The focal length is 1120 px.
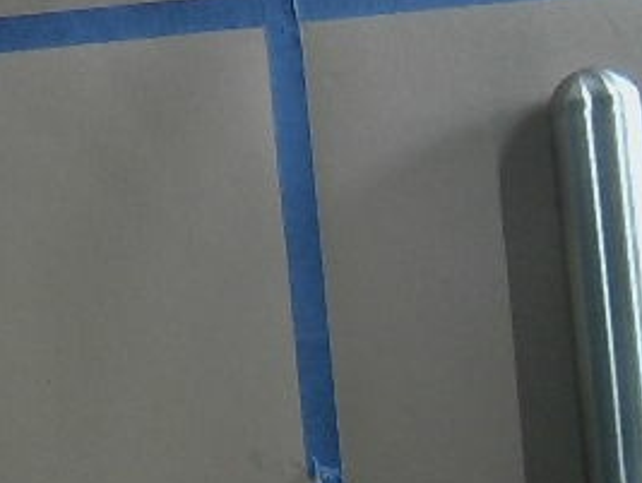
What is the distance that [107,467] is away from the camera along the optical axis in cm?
31.4

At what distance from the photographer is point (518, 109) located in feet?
1.06

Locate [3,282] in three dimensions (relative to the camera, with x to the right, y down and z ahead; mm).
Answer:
(-90, 11, 311)

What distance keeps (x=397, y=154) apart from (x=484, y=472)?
0.09m

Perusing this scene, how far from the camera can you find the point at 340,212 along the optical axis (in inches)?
12.55

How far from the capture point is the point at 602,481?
0.31 metres

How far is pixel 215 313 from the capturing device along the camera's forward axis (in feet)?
1.04

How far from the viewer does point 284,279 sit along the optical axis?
318 mm

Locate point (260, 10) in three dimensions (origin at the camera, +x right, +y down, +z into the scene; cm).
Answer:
(-1.7, -6.5, 31.6)

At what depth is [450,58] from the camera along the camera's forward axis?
1.053ft

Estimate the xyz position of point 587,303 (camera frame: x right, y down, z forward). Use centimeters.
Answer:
(7.2, 1.7, 31.1)

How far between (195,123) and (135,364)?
0.07 meters

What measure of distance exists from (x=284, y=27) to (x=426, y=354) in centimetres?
10.1

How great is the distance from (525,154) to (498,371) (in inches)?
2.43

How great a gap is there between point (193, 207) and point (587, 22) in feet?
0.40

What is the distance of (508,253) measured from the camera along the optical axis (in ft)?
1.06

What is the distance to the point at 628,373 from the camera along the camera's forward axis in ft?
1.01
